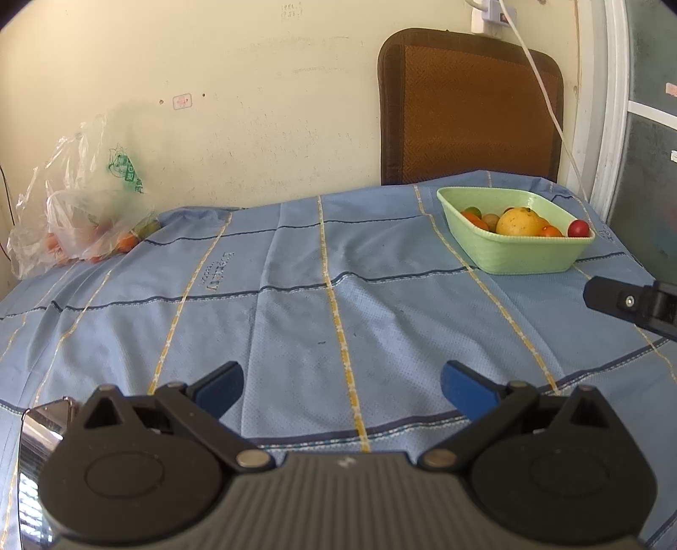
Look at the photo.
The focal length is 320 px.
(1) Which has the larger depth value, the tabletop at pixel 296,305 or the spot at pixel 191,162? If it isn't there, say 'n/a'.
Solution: the spot at pixel 191,162
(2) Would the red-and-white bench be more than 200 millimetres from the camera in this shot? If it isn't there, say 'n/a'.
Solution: n/a
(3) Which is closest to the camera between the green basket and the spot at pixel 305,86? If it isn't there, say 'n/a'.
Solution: the green basket
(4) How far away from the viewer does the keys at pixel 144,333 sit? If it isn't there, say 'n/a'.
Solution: n/a
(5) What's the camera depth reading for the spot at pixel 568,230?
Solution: approximately 296 millimetres
